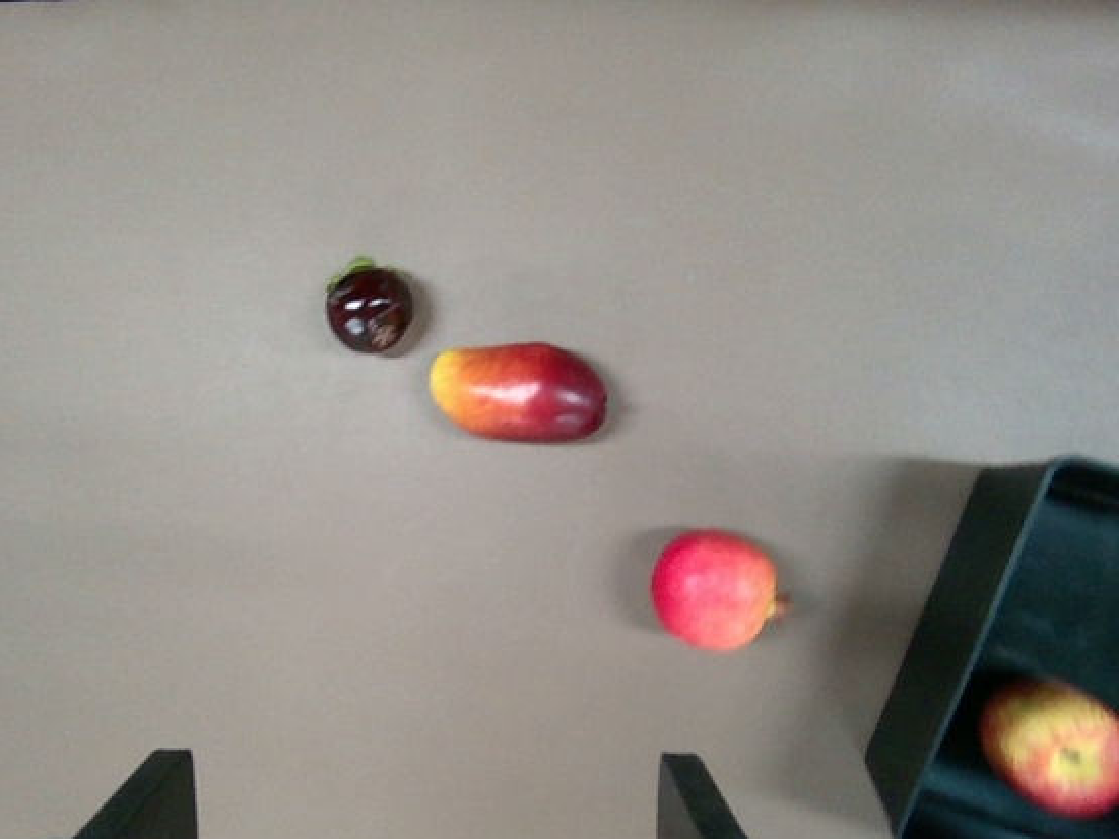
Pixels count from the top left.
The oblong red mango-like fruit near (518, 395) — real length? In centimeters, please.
11.8 cm
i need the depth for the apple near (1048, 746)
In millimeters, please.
454 mm
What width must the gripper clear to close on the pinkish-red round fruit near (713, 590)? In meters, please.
0.079 m
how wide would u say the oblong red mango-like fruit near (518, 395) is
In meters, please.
0.064 m
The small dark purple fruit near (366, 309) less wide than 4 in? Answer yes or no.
Yes
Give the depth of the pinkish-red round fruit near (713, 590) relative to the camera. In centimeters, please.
48.1 cm
